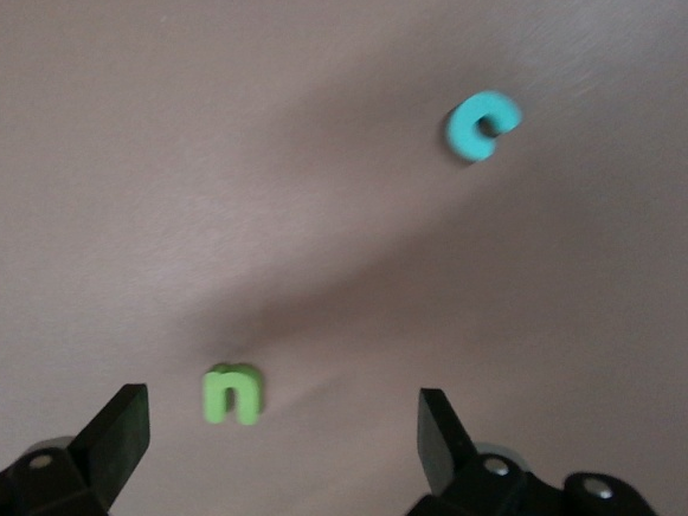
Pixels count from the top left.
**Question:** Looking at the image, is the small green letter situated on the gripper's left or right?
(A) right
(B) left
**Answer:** (B) left

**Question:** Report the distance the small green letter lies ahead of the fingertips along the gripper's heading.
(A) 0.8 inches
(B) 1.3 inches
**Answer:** (B) 1.3 inches

